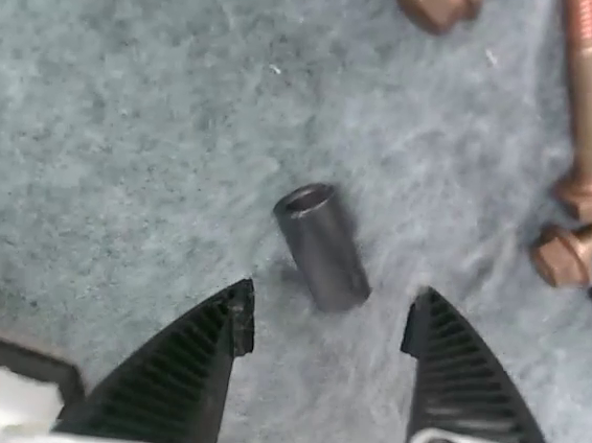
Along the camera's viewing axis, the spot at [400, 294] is 0.156 meters out.
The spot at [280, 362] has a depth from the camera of 0.163 meters.
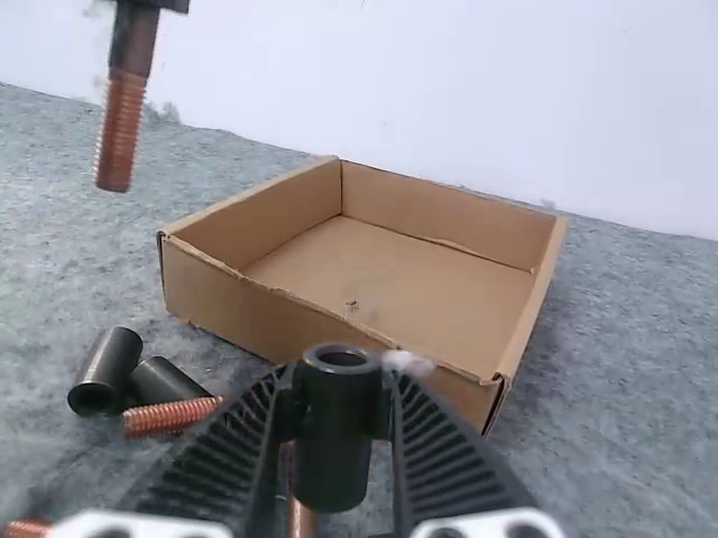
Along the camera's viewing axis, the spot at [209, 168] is 0.408 meters out.
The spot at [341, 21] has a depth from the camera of 0.403 meters.
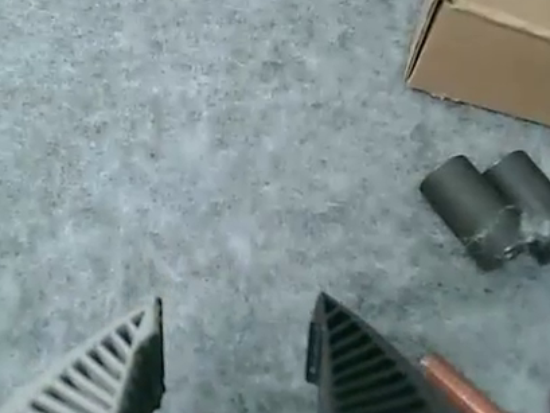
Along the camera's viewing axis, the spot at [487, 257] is 0.176 meters out.
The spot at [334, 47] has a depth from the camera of 0.212 meters.
